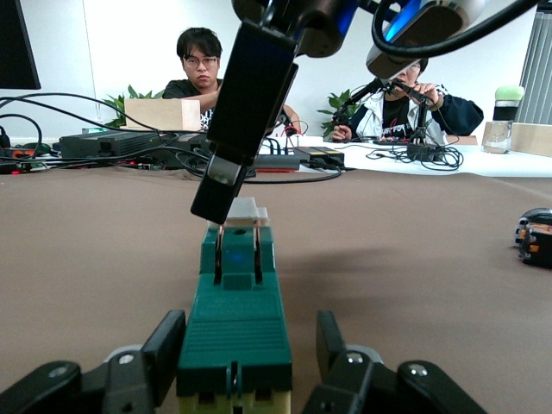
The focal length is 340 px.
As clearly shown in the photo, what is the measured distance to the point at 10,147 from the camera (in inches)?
27.80

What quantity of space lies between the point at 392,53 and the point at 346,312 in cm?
15.6

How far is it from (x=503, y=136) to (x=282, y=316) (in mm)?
1252

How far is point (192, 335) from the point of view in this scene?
0.137m

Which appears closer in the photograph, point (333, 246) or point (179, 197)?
point (333, 246)

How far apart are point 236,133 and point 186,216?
0.242 meters

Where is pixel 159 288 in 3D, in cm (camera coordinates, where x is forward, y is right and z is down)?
(23.1, -8.2, 5.4)

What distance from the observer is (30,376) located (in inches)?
4.01

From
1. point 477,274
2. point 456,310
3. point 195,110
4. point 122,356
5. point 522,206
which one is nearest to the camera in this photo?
point 122,356

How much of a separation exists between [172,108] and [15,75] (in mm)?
433

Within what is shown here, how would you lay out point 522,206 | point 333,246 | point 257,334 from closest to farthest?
point 257,334 < point 333,246 < point 522,206

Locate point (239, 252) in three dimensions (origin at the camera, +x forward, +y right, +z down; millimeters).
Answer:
(184, -22, 23)

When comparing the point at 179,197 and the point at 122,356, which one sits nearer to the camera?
the point at 122,356

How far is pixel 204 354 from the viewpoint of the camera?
5.01 inches

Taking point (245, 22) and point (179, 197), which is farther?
point (179, 197)

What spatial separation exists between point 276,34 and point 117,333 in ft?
0.570

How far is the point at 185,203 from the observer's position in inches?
16.66

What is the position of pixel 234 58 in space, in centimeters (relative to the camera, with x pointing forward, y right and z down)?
(14.5, -1.9, -6.7)

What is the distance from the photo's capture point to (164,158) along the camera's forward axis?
645 millimetres

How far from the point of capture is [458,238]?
1.091 feet

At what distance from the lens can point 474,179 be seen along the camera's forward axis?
612 millimetres

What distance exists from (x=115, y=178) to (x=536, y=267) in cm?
56.8

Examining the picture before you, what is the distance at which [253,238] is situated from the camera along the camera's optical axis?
0.194m
